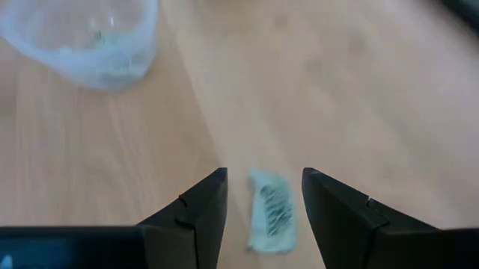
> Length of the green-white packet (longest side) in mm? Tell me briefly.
close to 52 millimeters
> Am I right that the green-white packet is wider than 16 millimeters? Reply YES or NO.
YES
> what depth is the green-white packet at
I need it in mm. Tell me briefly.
It's 163 millimeters away.
